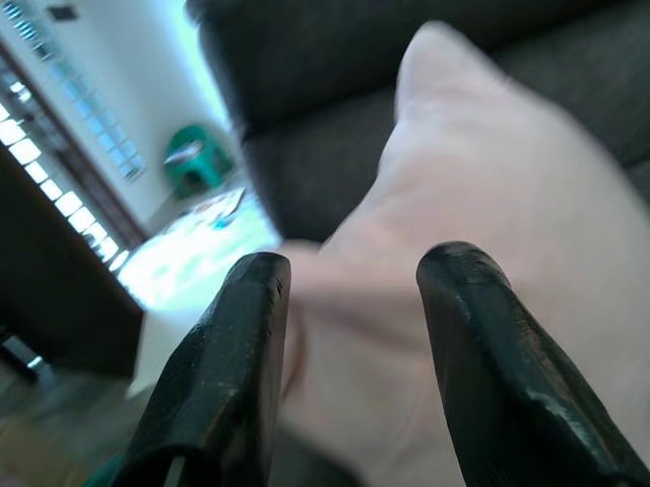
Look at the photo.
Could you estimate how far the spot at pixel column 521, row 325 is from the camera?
65 millimeters

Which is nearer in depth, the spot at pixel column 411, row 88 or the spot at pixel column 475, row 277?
The spot at pixel column 475, row 277

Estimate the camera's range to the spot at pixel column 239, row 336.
63 millimeters

